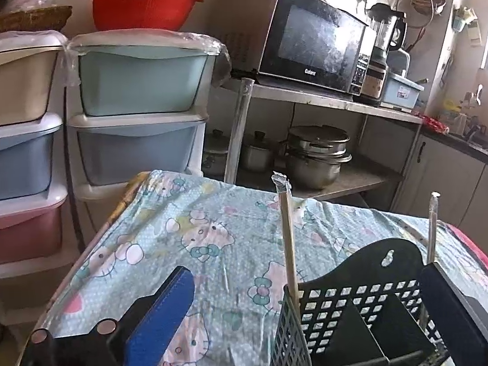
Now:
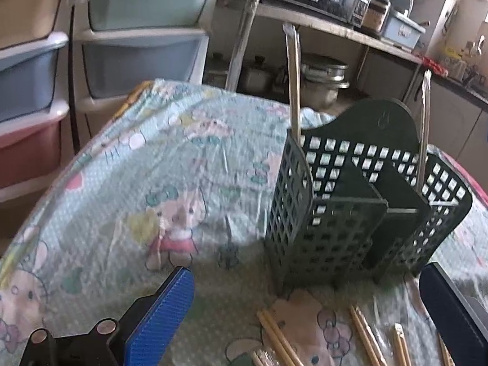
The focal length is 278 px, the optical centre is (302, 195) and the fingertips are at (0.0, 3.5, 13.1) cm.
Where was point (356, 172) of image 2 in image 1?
[358, 316]
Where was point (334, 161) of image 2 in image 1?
[336, 305]
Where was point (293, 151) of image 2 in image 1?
[291, 317]
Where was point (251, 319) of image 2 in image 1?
out of view
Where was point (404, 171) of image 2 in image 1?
[409, 296]
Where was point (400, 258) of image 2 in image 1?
out of view
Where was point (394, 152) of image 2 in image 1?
[399, 284]
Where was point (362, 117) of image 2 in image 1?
[364, 260]
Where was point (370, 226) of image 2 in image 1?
out of view
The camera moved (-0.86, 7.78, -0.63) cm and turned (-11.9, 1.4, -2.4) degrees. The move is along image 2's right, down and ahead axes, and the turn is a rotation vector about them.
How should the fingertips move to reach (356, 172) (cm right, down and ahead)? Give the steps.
Same point in image 1: (358, 316)
Lens distortion: too large to triangulate
Depth by eye ≈ 23.3 cm
Right of the camera = (x - centre x) × depth / focal length = (356 - 302) × 23.3 / 278 = 4.5 cm
Down from the camera = (y - centre y) × depth / focal length = (172 - 195) × 23.3 / 278 = -1.9 cm
Offset = (right, down, depth) - fingertips = (4.5, -1.9, 23.3) - (0.0, 3.5, 13.1) = (4.5, -5.4, 10.2) cm
Between the fingers? no
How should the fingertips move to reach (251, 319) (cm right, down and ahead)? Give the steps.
Same point in image 1: out of view, so can't triangulate
Depth by eye ≈ 20.3 cm
Right of the camera ≈ -4.0 cm
Down from the camera ≈ 9.8 cm
Offset = (right, down, depth) - fingertips = (-4.0, 9.8, 20.3) - (0.0, 3.5, 13.1) = (-4.0, 6.3, 7.2) cm
Between the fingers? no
